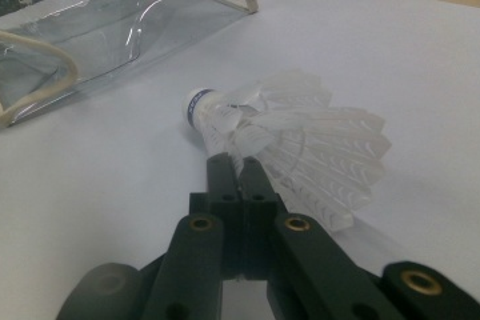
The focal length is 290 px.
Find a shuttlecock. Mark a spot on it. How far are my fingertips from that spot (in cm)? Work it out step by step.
Where the fingertips would meet: pixel (227, 181), depth: about 11.2 cm
Shuttlecock: pixel (318, 144), depth: about 12.4 cm
Forward = object depth - fingertip depth = 12.4 - 11.2 = 1.2 cm
Right of the fingertips: about 4.0 cm
Down from the fingertips: about -1.5 cm
Total distance = sqrt(forward^2 + right^2 + down^2) = sqrt(1.2^2 + 4.0^2 + (-1.5)^2) = 4.4 cm
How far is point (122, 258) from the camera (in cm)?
13.0
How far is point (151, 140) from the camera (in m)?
0.179
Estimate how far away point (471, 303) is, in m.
0.049
